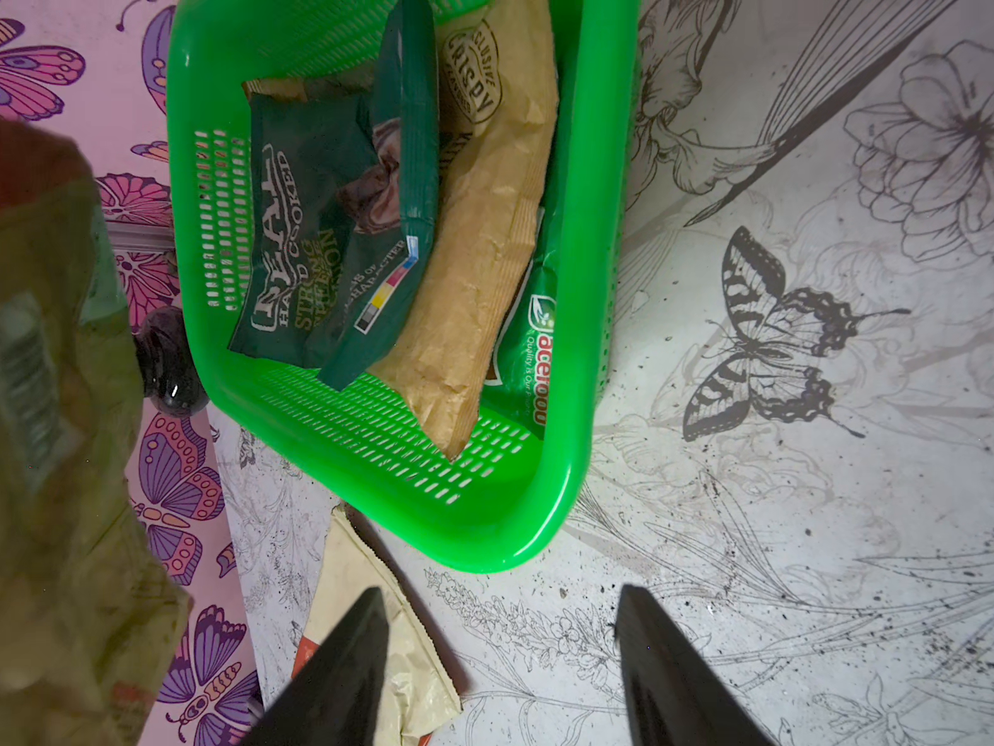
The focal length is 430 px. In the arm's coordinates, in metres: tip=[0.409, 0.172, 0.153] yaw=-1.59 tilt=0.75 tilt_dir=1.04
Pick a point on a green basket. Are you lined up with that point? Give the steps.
Green basket: pixel (479, 511)
Spot straight below the gripper: (695, 456)
Offset right in the image ≈ -0.063 m
Offset up in the image ≈ -0.015 m
Image right, in the arm's axes = (cos(yaw), sin(yaw)) = (cos(-1.59), sin(-1.59)) = (-0.019, -1.000)
Image up, in the arm's axes = (-sin(yaw), cos(yaw)) = (1.000, -0.019)
Move = offset right × image right + offset up × image up = -0.063 × (-0.019, -1.000) + (-0.015) × (1.000, -0.019) = (-0.014, 0.063) m
Target = tip + move = (0.409, 0.172) + (-0.014, 0.063) = (0.395, 0.235) m
Length of the move = √((-0.014)² + 0.063²) = 0.065 m
Lined up (within 0.02 m)? 0.065 ≥ 0.02, so no
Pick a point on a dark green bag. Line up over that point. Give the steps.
Dark green bag: pixel (345, 146)
Spot straight below the gripper: (695, 456)
Offset right in the image ≈ -0.198 m
Offset up in the image ≈ 0.157 m
Image right, in the arm's axes = (cos(yaw), sin(yaw)) = (cos(-1.59), sin(-1.59)) = (-0.019, -1.000)
Image up, in the arm's axes = (-sin(yaw), cos(yaw)) = (1.000, -0.019)
Move = offset right × image right + offset up × image up = -0.198 × (-0.019, -1.000) + 0.157 × (1.000, -0.019) = (0.161, 0.195) m
Target = tip + move = (0.409, 0.172) + (0.161, 0.195) = (0.570, 0.367) m
Length of the move = √(0.161² + 0.195²) = 0.253 m
Lined up before moving (within 0.02 m)? 0.253 ≥ 0.02, so no
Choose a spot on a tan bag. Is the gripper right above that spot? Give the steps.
Tan bag: pixel (496, 53)
Spot straight below the gripper: (695, 456)
Offset right in the image ≈ -0.080 m
Offset up in the image ≈ 0.170 m
Image right, in the arm's axes = (cos(yaw), sin(yaw)) = (cos(-1.59), sin(-1.59)) = (-0.019, -1.000)
Image up, in the arm's axes = (-sin(yaw), cos(yaw)) = (1.000, -0.019)
Move = offset right × image right + offset up × image up = -0.080 × (-0.019, -1.000) + 0.170 × (1.000, -0.019) = (0.172, 0.077) m
Target = tip + move = (0.409, 0.172) + (0.172, 0.077) = (0.581, 0.249) m
Length of the move = √(0.172² + 0.077²) = 0.188 m
Lined up (within 0.02 m)? 0.188 ≥ 0.02, so no
